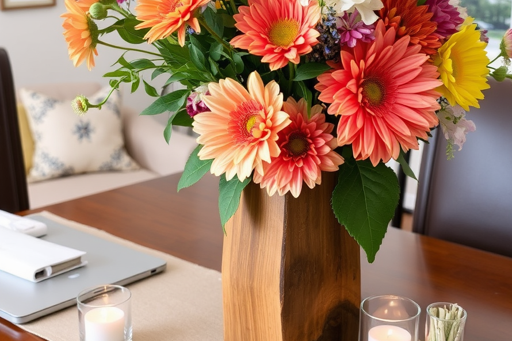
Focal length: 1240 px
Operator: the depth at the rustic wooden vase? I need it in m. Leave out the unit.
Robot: 1.43
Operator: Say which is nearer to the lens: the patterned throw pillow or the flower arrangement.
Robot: flower arrangement
